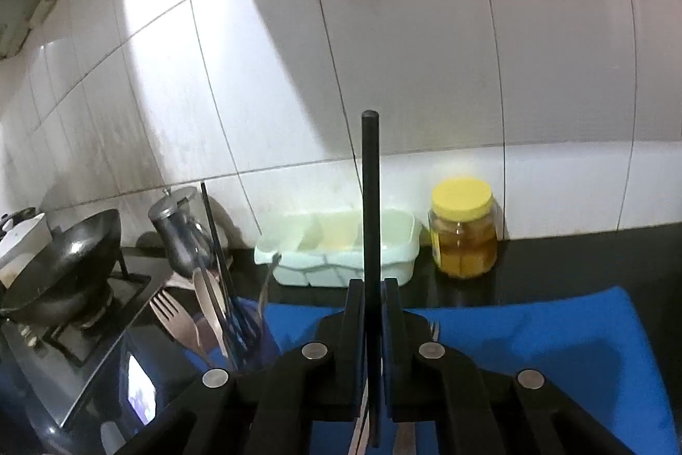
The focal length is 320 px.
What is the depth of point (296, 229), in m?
0.452
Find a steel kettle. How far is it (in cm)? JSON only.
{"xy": [180, 233], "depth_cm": 43.2}
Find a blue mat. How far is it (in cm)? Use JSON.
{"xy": [556, 340], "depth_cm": 28.0}
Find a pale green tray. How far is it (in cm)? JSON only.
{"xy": [338, 252], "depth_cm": 39.1}
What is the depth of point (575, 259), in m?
0.376
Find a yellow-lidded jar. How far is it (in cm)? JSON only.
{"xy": [463, 228], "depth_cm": 36.0}
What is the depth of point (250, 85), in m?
0.400
